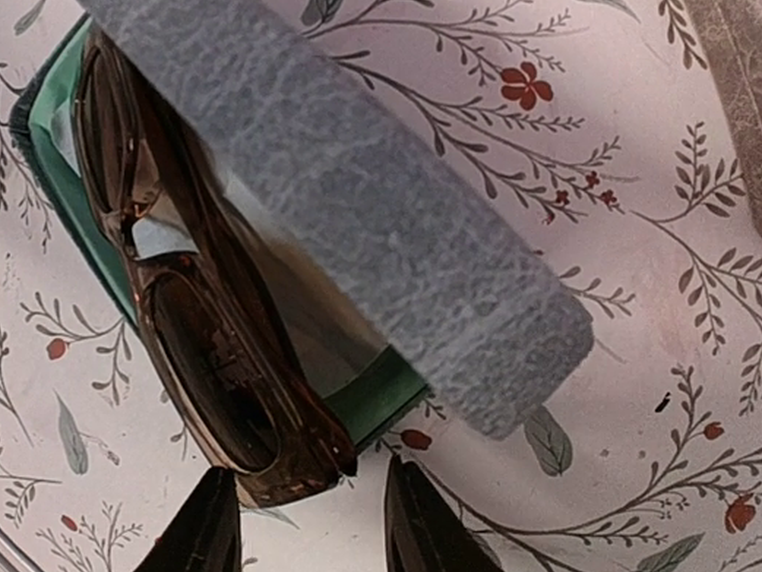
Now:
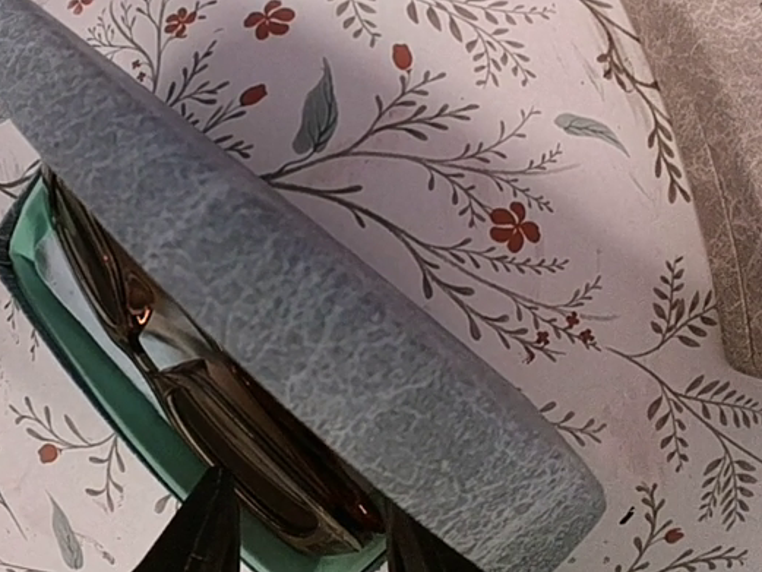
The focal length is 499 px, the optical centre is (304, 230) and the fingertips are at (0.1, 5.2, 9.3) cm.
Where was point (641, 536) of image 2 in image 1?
[679, 428]
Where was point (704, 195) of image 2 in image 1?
[719, 57]
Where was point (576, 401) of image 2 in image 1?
[602, 267]
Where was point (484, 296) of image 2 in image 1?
[499, 153]
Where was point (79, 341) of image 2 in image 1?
[89, 216]
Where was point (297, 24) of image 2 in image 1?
out of view
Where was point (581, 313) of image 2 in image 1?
[601, 173]
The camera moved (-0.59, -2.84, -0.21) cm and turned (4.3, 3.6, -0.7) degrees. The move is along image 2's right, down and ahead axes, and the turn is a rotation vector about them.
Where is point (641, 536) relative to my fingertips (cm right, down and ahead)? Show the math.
Match in image 1: (679, 428)
Lens distortion: too large to triangulate
Estimated depth: about 10.5 cm
Right of the camera: about 10.0 cm
Down from the camera: about 9.0 cm
From the fingertips = (right, down, depth) - fingertips = (10.0, 9.0, 10.5) - (0.1, 5.2, 9.3) = (9.9, 3.8, 1.2) cm
Between the fingers? no
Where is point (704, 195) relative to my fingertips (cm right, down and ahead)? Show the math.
Match in image 1: (719, 57)
Lens distortion: too large to triangulate
Estimated depth: about 11.0 cm
Right of the camera: about 11.3 cm
Down from the camera: about -1.0 cm
From the fingertips = (right, down, depth) - fingertips = (11.3, -1.0, 11.0) - (0.1, 5.2, 9.3) = (11.2, -6.2, 1.7) cm
Between the fingers? no
